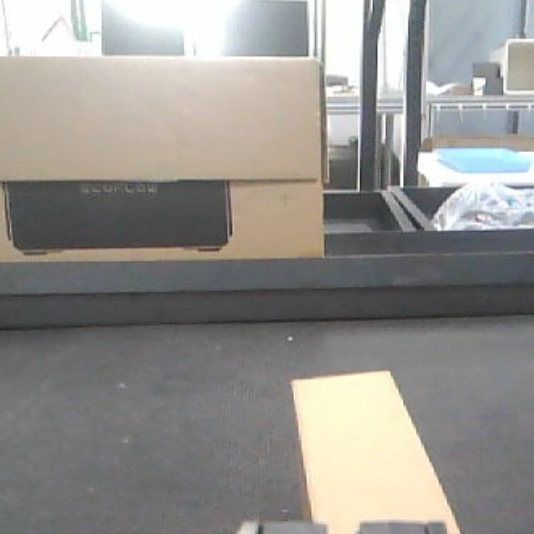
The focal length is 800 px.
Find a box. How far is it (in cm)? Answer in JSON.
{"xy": [29, 157], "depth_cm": 86.9}
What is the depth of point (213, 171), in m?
0.899
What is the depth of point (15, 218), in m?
0.890
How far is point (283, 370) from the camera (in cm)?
80.5
